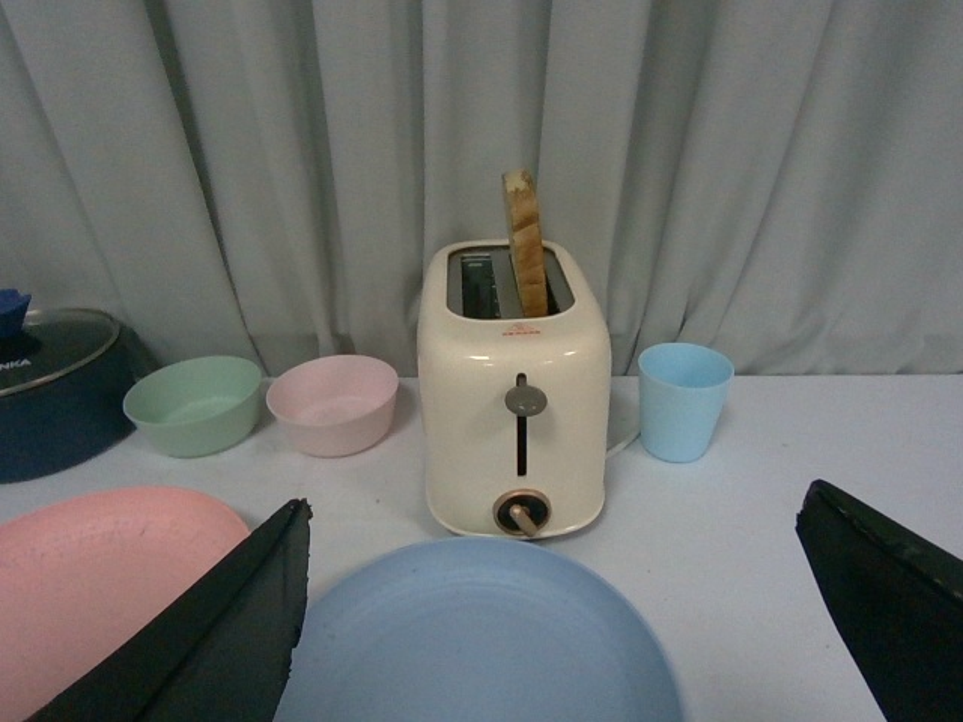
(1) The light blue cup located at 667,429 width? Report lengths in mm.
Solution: It measures about 65 mm.
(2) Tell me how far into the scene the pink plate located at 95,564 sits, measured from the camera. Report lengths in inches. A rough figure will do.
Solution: Depth: 16 in.
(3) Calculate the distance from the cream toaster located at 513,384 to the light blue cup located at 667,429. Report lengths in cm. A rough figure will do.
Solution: Roughly 19 cm.
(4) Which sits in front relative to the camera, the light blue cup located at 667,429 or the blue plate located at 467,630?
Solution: Closer: the blue plate
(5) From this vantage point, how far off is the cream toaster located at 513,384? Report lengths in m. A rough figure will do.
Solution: It's 0.36 m away.
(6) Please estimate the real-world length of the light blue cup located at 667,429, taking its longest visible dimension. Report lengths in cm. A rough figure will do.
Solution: 10 cm or so.
